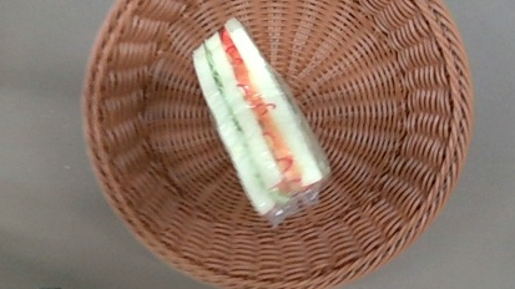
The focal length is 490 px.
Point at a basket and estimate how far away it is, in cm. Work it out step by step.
Location: (393, 24)
Edges: (84, 106), (470, 106)
Size in the image = 470 - 84 = 386 px
Actual size: about 28.7 cm
Depth = focal length * actual size / size in the image = 490 * 28.7 / 386 = 36.4 cm
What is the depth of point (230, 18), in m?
0.38
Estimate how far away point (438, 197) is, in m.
0.37
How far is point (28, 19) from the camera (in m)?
0.41
